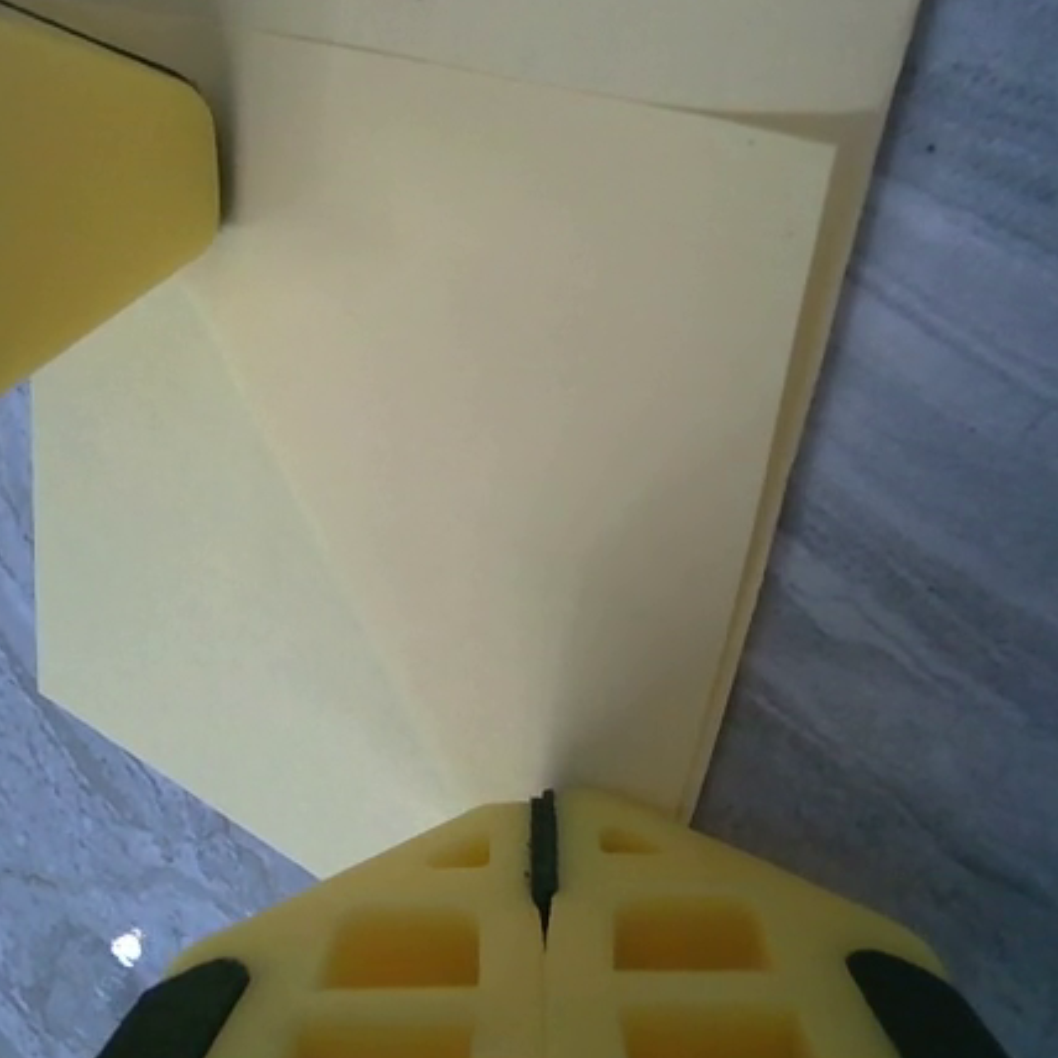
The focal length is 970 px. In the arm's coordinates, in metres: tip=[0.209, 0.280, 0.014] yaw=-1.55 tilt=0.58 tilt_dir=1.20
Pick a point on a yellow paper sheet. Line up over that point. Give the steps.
Yellow paper sheet: pixel (443, 443)
Going straight down, the gripper lands at: (558, 832)
Gap right in the picture ≈ -0.011 m
Gap up in the picture ≈ 0.038 m
Picture right, in the arm's axes = (cos(yaw), sin(yaw)) = (cos(-1.55), sin(-1.55)) = (0.021, -1.000)
Picture up, in the arm's axes = (-sin(yaw), cos(yaw)) = (1.000, 0.021)
Move = gap right * picture right + gap up * picture up = -0.011 * (0.021, -1.000) + 0.038 * (1.000, 0.021) = (0.038, 0.012) m
New position = tip + move = (0.209, 0.280) + (0.038, 0.012) = (0.247, 0.292) m
Distance to move = sqrt(0.038^2 + 0.012^2) = 0.040 m
Lined up before moving (within 0.02 m)? 0.040 >= 0.02, so no
